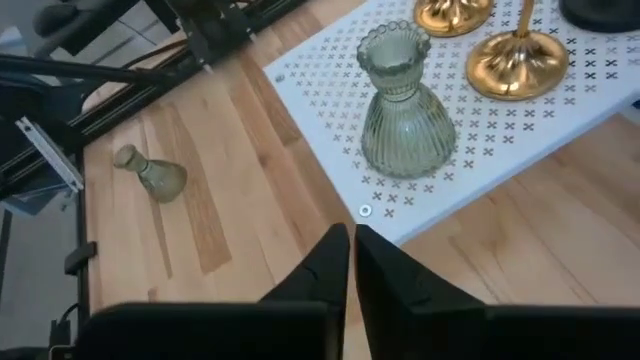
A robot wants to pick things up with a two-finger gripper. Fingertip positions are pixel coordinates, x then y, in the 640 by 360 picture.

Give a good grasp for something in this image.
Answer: [[131, 183], [155, 151]]

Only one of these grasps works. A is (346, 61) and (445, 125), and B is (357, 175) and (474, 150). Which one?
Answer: A

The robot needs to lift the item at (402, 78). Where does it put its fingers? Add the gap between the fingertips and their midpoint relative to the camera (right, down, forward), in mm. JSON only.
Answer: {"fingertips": [[351, 108], [454, 82]], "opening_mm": 61, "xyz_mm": [47, -51, 193]}

